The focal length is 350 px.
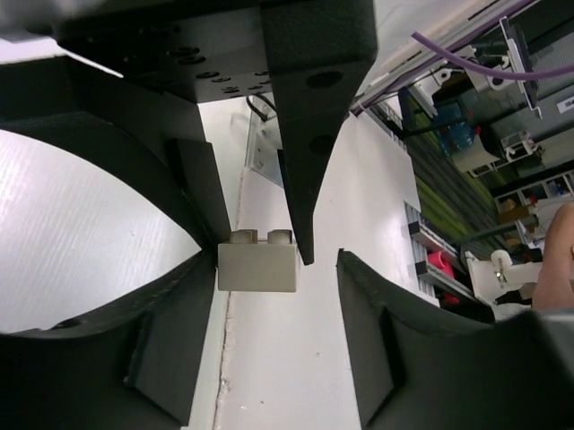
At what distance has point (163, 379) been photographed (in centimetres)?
8.9

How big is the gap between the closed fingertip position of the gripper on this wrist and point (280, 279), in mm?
11

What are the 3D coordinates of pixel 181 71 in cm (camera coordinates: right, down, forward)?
(-3.1, -4.2, 10.1)

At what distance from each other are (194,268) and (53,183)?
26.6 centimetres

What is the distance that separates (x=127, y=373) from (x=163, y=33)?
0.227 feet

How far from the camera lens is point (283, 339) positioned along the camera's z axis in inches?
17.19

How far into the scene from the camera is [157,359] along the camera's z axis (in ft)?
0.280

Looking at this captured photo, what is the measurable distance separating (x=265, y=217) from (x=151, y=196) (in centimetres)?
37.7

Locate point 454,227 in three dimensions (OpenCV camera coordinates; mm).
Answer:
(1704, 131, 3639)

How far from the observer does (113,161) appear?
100 mm

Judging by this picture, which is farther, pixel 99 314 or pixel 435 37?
pixel 435 37

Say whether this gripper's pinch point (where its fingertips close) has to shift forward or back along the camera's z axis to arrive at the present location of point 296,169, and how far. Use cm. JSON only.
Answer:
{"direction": "back", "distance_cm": 3.5}

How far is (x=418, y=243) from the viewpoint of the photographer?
87.5 cm

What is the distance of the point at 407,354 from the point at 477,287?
41.54 inches

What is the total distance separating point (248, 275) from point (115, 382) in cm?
7.8

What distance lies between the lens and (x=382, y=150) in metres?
0.927

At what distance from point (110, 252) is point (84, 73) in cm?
28.7

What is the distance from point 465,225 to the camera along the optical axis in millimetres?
3956

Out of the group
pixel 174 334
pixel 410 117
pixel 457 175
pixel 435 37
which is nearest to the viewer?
pixel 174 334

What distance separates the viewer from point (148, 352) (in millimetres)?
80

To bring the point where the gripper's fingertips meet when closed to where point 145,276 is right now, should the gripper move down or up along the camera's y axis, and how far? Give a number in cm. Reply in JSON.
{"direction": "down", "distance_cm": 4.1}

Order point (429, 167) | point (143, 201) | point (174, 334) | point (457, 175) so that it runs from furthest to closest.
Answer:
point (457, 175) → point (429, 167) → point (143, 201) → point (174, 334)

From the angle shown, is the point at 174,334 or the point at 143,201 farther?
the point at 143,201

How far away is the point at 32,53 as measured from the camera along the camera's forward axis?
33.5 cm

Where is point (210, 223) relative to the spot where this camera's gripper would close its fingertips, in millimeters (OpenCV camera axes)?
(-25, -15, -10)

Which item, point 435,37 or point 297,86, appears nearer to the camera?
point 297,86

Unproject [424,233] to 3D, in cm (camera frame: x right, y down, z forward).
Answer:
(33.1, 4.4, 86.5)
